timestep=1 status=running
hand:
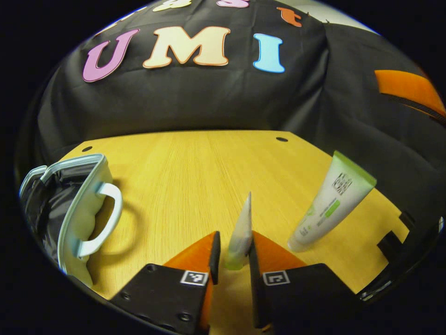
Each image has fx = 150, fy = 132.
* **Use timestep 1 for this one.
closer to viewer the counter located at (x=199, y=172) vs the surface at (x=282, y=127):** The counter located at (x=199, y=172).
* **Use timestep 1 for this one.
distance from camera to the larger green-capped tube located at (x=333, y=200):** 10.9 centimetres.
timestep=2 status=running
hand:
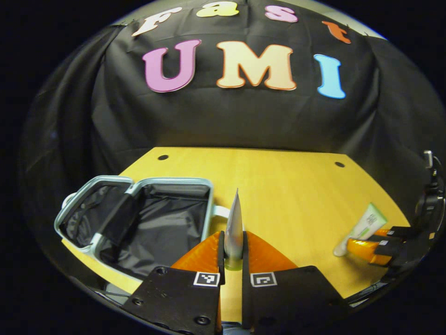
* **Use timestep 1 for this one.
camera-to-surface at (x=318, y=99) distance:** 61.9 centimetres.
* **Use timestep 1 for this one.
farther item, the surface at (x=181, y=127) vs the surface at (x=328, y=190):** The surface at (x=181, y=127).
